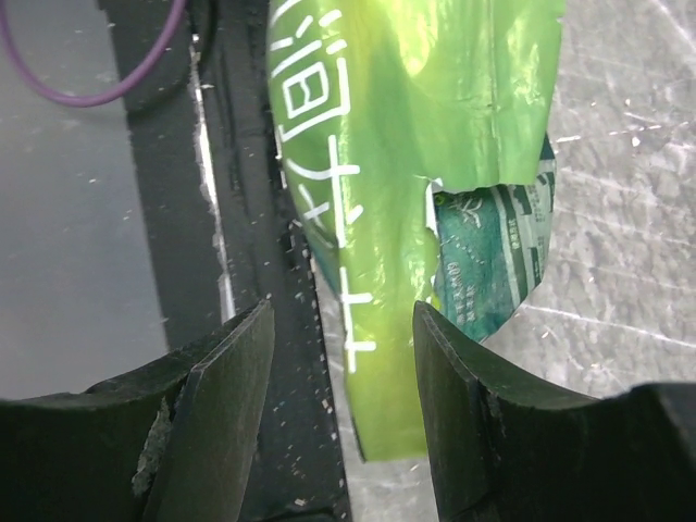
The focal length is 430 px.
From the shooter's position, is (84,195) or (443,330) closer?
(443,330)

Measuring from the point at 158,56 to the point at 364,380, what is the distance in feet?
0.908

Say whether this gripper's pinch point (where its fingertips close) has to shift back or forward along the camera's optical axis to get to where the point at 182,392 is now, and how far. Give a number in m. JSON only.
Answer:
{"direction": "back", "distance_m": 0.074}

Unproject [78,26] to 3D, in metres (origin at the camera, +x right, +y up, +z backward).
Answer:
(-0.201, 0.169, -0.307)

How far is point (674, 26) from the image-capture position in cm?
31.7

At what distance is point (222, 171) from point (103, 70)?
113 millimetres

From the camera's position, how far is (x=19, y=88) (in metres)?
0.309

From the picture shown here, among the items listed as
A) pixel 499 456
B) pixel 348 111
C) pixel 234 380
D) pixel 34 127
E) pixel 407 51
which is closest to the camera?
pixel 499 456

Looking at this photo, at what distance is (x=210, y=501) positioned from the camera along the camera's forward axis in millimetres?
87

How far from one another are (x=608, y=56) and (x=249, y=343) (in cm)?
34.5

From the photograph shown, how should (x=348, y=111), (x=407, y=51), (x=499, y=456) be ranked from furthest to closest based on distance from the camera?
(x=407, y=51)
(x=348, y=111)
(x=499, y=456)

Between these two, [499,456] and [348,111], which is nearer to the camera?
[499,456]

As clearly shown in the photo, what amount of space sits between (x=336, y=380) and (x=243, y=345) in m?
0.230

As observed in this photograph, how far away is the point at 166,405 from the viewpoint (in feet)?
0.224

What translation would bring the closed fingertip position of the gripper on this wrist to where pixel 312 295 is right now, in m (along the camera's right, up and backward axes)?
(-0.027, -0.009, -0.173)

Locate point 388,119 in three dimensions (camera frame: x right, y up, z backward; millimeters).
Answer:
(13, 57, -174)

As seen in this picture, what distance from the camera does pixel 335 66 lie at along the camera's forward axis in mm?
160

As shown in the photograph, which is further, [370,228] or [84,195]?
[84,195]

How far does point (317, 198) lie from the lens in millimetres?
171

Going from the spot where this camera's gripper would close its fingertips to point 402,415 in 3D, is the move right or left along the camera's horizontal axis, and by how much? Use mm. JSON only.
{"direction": "right", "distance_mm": 25}

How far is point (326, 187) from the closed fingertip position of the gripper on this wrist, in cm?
4.9

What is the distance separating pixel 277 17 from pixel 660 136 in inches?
11.86

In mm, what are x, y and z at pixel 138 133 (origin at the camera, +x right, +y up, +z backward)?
(-160, 92, -312)

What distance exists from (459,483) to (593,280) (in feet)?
0.976

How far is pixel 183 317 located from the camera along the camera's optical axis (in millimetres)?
319

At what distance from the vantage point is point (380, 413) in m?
0.174

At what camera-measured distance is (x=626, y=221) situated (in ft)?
1.063
